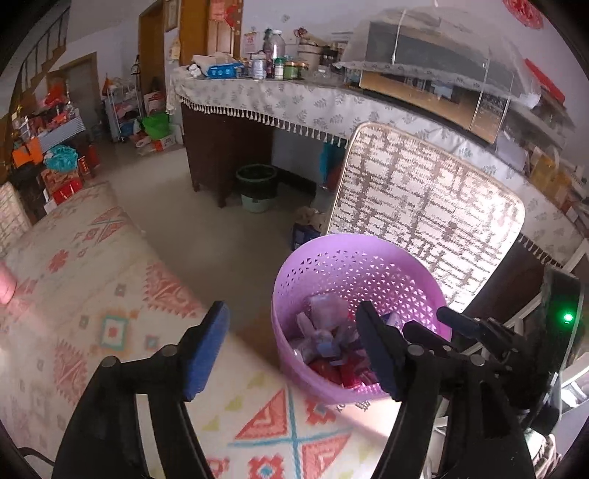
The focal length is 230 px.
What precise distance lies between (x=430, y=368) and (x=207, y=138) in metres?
1.479

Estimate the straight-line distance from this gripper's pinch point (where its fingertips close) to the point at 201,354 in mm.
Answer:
65

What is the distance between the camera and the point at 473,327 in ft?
0.539

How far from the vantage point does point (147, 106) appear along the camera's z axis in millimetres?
2319

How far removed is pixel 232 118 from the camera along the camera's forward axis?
1.157 meters

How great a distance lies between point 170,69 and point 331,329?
9.653 ft

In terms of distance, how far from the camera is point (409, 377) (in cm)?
6.3

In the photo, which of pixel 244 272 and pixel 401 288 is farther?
pixel 244 272

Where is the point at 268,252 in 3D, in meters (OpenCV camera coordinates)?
(-0.139, 0.044, 1.274)

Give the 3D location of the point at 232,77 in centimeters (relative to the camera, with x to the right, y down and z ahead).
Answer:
(-29.7, -81.9, 85.7)

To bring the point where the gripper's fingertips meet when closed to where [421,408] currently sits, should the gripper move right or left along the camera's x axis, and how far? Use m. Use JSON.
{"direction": "right", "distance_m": 0.038}

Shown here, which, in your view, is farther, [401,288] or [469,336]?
[401,288]

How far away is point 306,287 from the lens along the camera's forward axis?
0.337 metres

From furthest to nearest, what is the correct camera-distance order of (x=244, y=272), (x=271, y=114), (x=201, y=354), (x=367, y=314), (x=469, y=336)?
(x=244, y=272) > (x=271, y=114) > (x=469, y=336) > (x=367, y=314) > (x=201, y=354)

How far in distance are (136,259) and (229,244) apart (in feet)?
3.466

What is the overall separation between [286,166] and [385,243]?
4.965ft

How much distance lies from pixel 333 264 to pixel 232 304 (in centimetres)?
83.8

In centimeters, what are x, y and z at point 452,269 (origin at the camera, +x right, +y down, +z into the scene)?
(34.4, 5.3, 39.8)

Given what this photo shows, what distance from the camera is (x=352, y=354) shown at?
313 millimetres

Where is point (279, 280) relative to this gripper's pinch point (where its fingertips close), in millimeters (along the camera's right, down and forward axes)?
(-14, 3, 111)

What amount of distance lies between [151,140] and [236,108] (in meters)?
2.051

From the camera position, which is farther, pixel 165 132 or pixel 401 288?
pixel 165 132

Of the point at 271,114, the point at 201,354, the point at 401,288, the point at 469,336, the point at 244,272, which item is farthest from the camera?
the point at 244,272

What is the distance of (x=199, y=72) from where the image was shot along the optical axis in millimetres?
1049

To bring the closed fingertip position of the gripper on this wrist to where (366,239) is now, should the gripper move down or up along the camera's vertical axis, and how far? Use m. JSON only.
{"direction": "up", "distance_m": 0.043}

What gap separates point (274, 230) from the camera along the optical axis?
1398 millimetres

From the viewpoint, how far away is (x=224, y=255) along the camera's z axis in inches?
48.80
